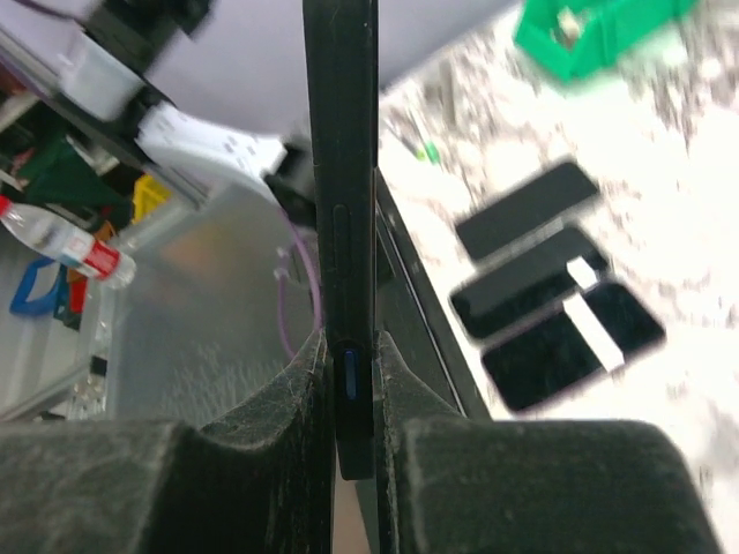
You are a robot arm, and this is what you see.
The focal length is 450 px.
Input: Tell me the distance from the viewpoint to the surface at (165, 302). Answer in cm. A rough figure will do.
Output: around 73 cm
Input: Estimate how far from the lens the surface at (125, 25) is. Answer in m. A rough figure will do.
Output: around 0.33 m
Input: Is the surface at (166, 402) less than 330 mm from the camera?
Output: no
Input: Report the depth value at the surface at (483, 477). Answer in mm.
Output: around 30 mm
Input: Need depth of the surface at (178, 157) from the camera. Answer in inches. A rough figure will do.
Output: around 21 in
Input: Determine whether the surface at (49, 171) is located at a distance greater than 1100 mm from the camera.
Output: yes
